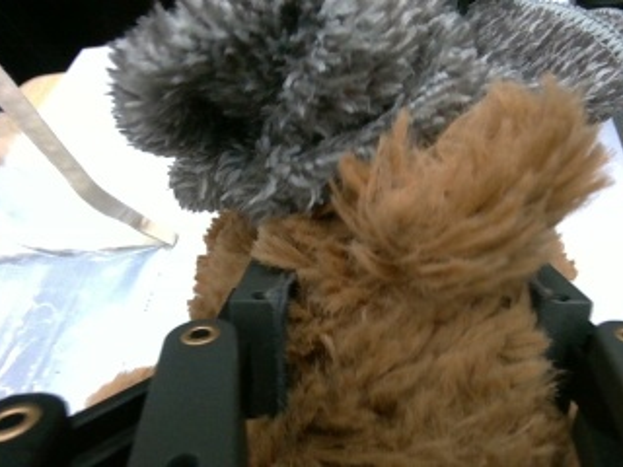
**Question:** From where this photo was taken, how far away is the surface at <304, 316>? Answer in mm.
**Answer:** 84 millimeters

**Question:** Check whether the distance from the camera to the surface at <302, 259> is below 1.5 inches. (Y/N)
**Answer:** N

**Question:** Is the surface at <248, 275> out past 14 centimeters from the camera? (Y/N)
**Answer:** N

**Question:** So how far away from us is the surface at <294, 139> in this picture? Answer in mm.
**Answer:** 90 millimeters

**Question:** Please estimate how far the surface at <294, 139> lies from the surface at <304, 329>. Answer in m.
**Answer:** 0.039 meters

